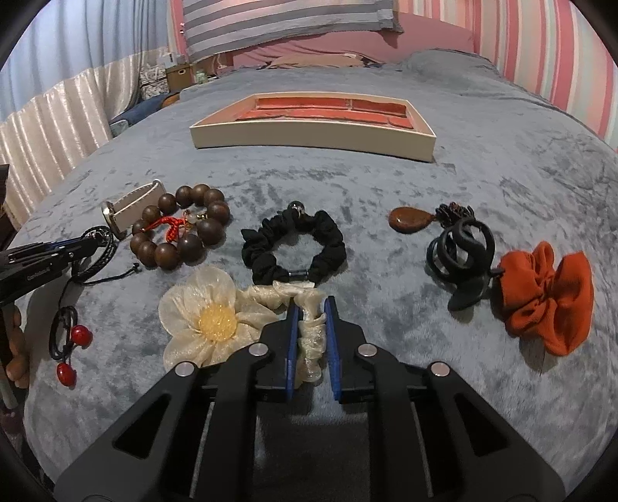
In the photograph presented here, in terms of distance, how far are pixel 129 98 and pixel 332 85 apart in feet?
6.234

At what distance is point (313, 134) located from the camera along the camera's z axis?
26.3 centimetres

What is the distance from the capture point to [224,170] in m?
0.245

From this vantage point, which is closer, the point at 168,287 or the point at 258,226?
the point at 168,287

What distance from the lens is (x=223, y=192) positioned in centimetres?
21.3

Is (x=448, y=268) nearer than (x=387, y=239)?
Yes

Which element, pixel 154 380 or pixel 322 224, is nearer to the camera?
pixel 154 380

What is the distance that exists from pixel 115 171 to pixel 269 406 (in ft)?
1.454

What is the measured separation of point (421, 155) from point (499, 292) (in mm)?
184

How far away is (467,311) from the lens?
0.409 ft

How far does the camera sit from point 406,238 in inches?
6.68

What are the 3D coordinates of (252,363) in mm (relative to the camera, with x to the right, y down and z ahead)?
(-19, 39, 71)

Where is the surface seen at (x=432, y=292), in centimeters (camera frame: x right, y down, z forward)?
(8.0, 3.0, 13.7)

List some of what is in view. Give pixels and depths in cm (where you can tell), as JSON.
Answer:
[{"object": "black scrunchie", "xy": [294, 243], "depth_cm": 16.9}, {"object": "brown pendant", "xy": [410, 218], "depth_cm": 17.6}, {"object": "cream flower scrunchie", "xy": [209, 313], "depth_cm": 11.3}, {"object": "orange scrunchie", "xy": [549, 294]}]

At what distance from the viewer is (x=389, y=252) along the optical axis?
6.35 inches

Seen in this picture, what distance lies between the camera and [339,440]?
8.0 centimetres

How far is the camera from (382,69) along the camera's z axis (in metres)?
1.165

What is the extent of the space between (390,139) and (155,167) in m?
0.320
